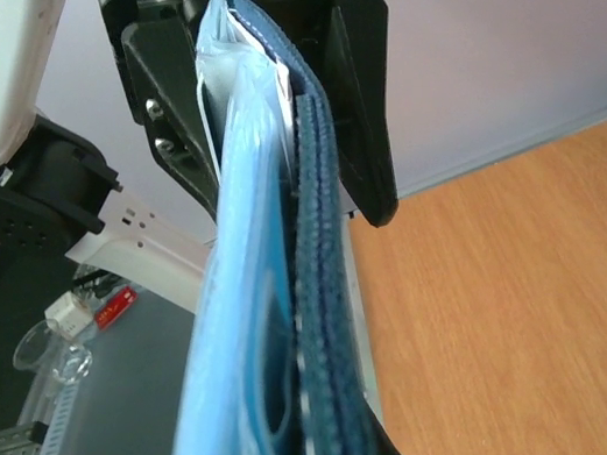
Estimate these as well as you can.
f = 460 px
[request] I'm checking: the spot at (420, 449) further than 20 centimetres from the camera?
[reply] Yep
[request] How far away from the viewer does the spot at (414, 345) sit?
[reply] Approx. 54.9 centimetres
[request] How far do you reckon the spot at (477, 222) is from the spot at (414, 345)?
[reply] Approx. 19.3 centimetres
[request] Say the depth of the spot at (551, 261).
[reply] Approx. 53.7 centimetres
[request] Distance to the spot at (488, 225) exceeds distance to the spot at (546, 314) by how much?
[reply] Approx. 10.9 centimetres
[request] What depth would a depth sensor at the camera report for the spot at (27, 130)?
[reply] Approx. 32.0 centimetres
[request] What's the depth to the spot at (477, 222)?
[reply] Approx. 62.1 centimetres
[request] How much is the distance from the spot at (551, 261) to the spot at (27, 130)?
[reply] Approx. 54.4 centimetres
